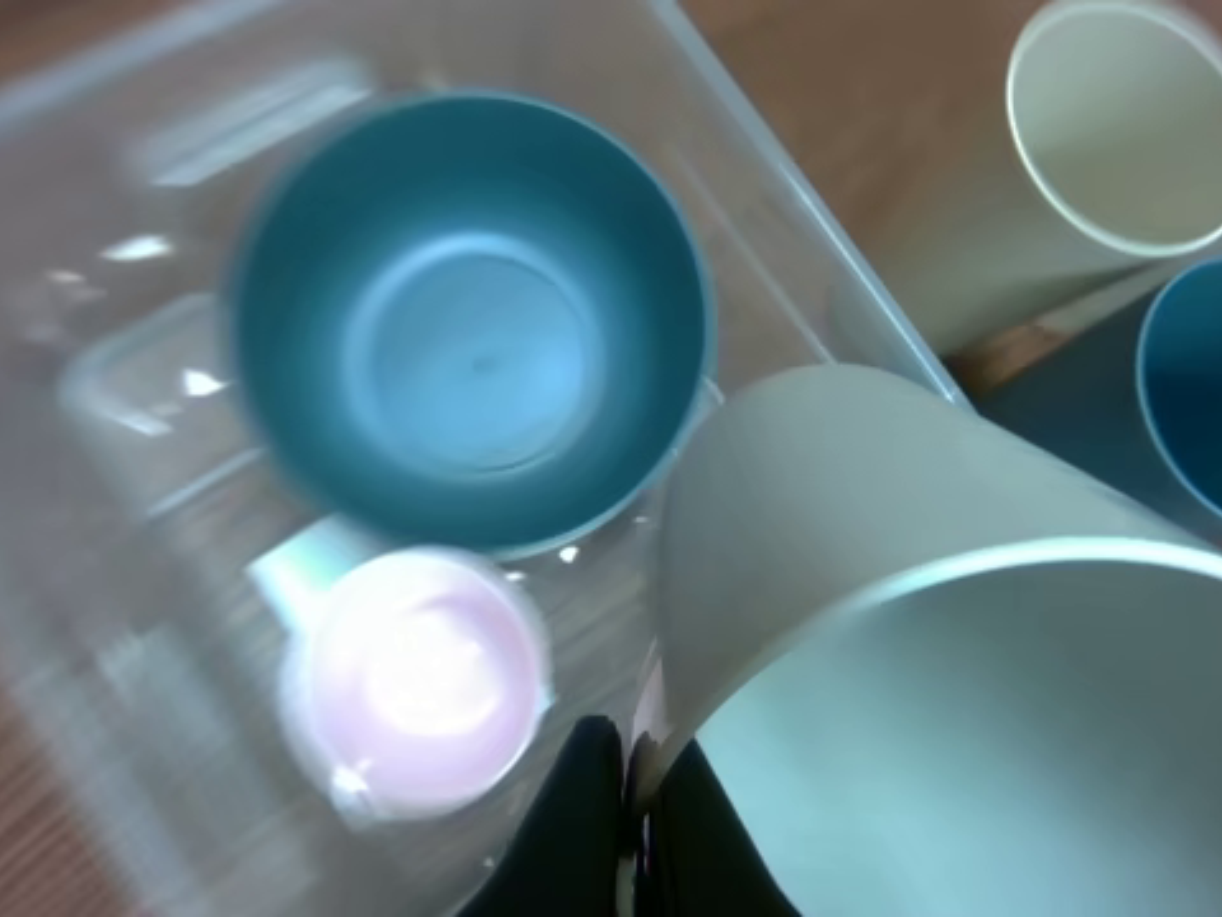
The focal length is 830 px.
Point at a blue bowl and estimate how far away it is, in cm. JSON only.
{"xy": [474, 309], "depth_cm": 34.5}
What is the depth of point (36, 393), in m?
0.341
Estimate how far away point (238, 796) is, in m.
0.333
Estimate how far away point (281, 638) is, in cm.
34.4
